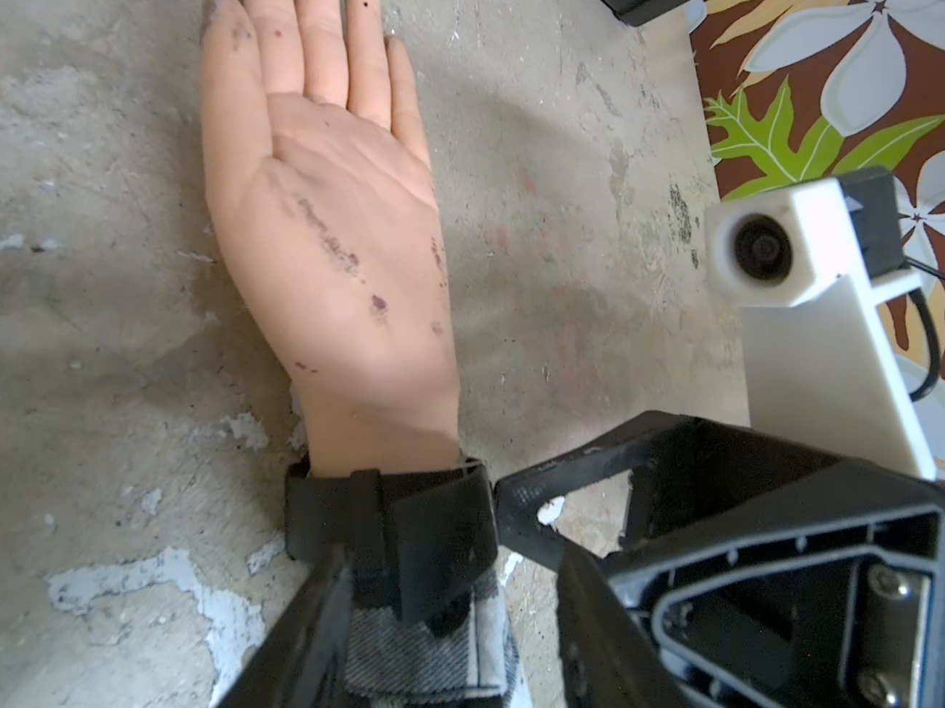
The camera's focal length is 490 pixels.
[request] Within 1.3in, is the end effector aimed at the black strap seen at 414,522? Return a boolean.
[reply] true
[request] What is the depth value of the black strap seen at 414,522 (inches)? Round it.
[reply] About 5in from the camera.
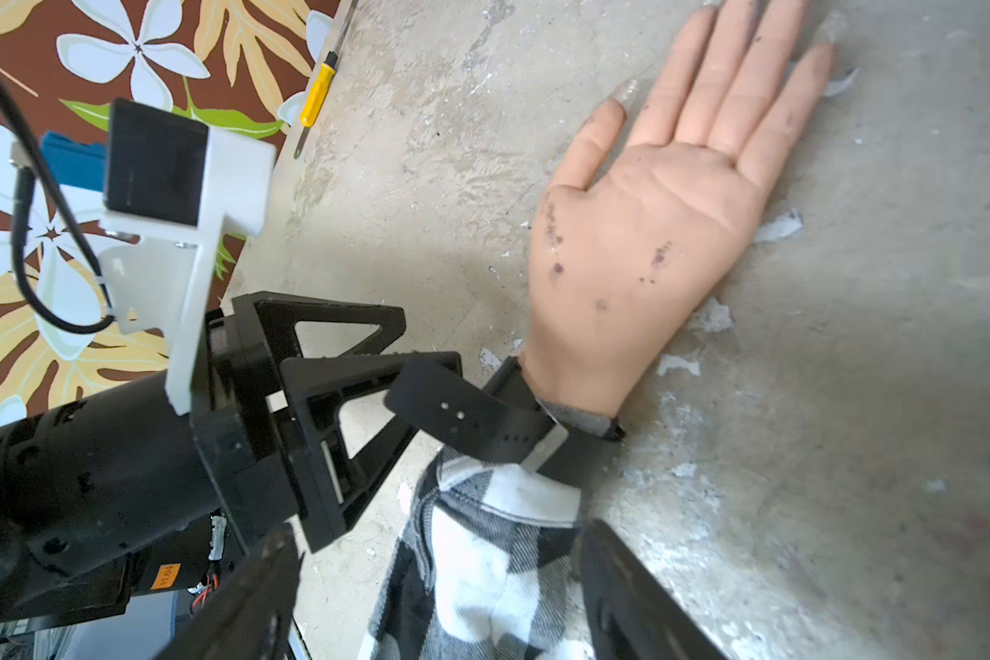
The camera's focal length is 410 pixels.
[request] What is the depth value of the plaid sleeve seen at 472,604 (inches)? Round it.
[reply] About 6in from the camera.
